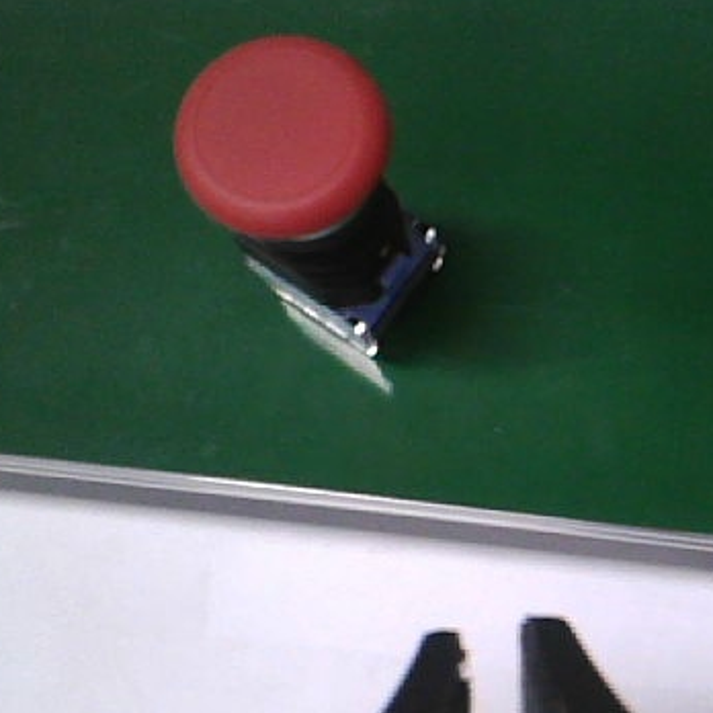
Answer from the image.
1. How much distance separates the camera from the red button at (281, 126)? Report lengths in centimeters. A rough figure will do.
~17 centimeters.
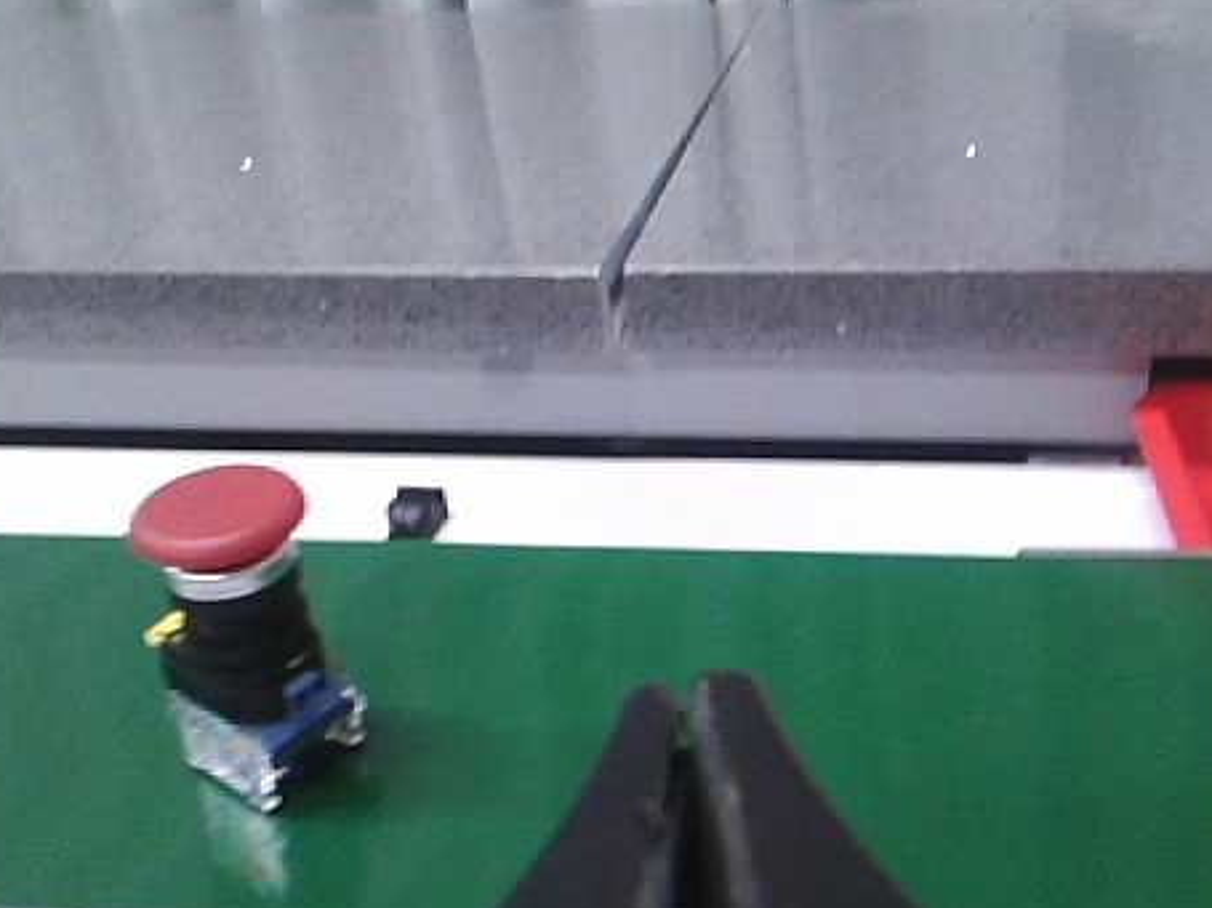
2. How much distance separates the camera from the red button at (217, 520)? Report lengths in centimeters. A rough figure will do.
~28 centimeters.
